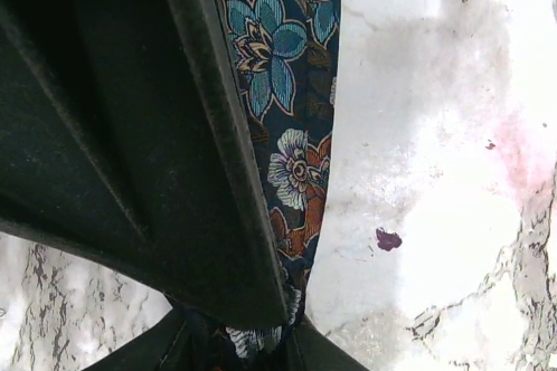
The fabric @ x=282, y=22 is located nine centimetres from the end effector's fingertips.
